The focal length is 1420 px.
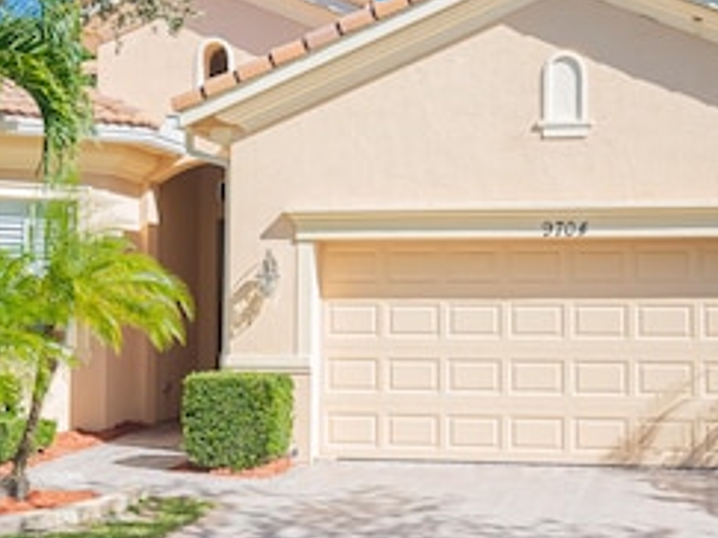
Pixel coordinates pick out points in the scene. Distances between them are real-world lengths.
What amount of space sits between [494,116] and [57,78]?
185 inches

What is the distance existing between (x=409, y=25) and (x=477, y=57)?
2.72 ft

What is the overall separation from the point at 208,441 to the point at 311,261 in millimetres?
2408

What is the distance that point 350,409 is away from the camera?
52.7ft

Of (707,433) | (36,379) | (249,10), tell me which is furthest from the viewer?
(249,10)

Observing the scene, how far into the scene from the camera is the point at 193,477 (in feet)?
47.2

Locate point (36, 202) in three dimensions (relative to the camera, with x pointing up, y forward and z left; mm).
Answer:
(794, 16815, 3843)

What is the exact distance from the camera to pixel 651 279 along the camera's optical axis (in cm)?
1533

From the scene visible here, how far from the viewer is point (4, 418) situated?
1337 cm

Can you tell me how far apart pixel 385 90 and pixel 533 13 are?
182cm

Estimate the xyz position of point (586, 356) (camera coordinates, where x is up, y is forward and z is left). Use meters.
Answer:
(-0.95, 15.50, -2.47)

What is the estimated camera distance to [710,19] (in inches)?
586

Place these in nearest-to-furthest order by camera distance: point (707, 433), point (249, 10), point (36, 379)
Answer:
1. point (36, 379)
2. point (707, 433)
3. point (249, 10)

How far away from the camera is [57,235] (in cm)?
1187

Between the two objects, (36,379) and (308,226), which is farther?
(308,226)

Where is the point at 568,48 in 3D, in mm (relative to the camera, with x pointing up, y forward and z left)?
(2380, 15331, -2264)

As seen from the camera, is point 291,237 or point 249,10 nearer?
point 291,237

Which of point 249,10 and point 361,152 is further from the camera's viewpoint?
point 249,10

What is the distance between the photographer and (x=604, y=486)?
14006mm

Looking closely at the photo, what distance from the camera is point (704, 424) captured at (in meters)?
15.2

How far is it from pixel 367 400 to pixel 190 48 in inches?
266

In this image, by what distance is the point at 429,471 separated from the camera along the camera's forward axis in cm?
1514

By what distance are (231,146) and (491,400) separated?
4129mm
